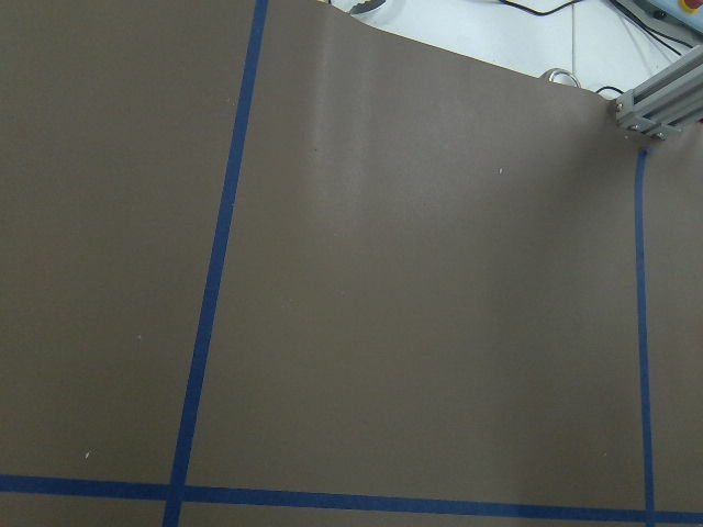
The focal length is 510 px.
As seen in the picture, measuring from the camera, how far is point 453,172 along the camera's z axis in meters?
0.46

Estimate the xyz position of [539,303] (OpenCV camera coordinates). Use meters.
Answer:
(0.168, 0.034, 0.456)

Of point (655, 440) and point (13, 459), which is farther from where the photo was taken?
point (655, 440)

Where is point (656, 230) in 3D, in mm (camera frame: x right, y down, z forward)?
(308, -36, 515)

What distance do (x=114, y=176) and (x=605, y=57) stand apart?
2.132ft

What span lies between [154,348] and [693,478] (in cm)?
48.8

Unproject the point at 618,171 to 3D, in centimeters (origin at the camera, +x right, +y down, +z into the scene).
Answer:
(27.0, -9.5, 51.4)

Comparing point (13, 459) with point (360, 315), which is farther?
point (360, 315)

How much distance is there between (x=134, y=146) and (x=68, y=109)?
5.2cm

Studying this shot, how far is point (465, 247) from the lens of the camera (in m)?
0.45

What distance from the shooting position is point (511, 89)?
1.622 feet

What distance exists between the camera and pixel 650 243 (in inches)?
20.05

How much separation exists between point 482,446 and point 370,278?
16.3cm

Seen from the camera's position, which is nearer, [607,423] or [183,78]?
[183,78]

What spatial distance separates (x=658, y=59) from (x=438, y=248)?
0.54 m

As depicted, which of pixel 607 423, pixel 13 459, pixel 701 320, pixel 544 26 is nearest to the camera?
pixel 13 459

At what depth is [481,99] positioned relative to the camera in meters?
0.48

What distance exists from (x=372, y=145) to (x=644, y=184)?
0.29 m

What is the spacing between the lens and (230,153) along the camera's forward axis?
0.40 m

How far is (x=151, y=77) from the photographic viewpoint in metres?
0.39

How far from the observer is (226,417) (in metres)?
0.36

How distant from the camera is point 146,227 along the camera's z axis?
36.9 centimetres

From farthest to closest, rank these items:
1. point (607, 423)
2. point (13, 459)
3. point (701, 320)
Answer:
point (701, 320) → point (607, 423) → point (13, 459)
